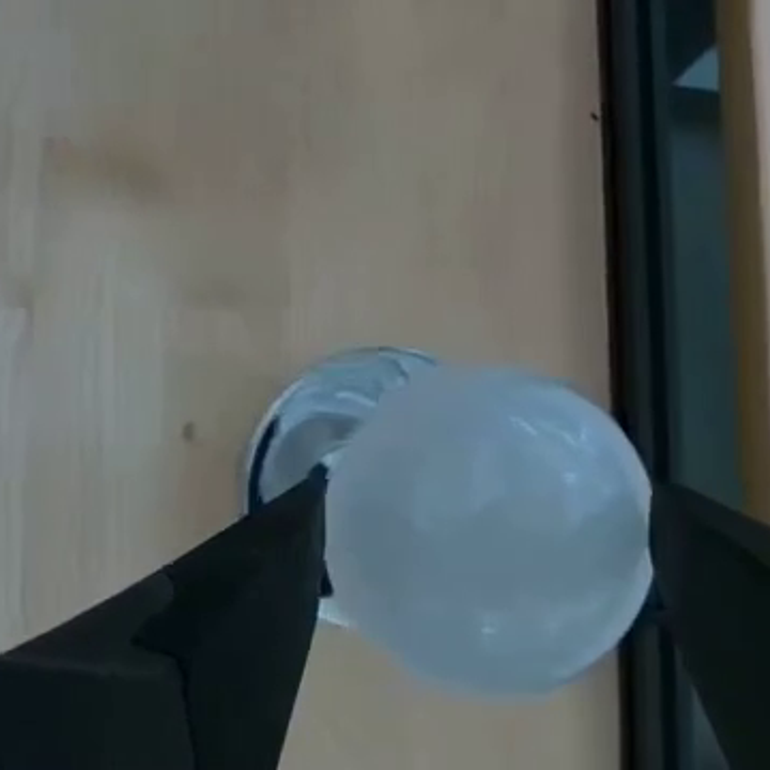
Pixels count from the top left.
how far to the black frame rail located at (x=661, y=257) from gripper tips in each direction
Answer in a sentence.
In the end effector's own frame, reaching the black frame rail located at (x=661, y=257) takes a move of 0.081 meters to the right, 0.009 meters up and 0.167 meters forward.

